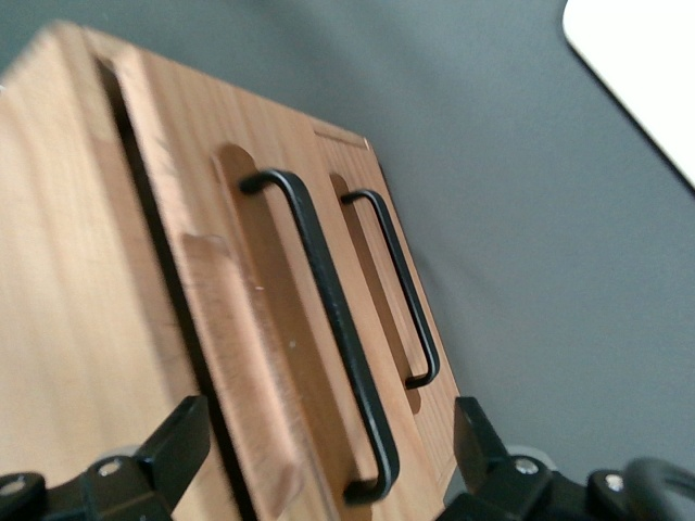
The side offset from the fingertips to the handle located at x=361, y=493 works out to 0.013 m to the right.
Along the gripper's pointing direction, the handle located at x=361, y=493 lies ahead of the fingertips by 0.033 m.
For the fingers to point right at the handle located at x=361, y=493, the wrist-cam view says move down.
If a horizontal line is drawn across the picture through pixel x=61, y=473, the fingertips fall above it.
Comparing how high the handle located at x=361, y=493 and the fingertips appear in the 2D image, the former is lower.
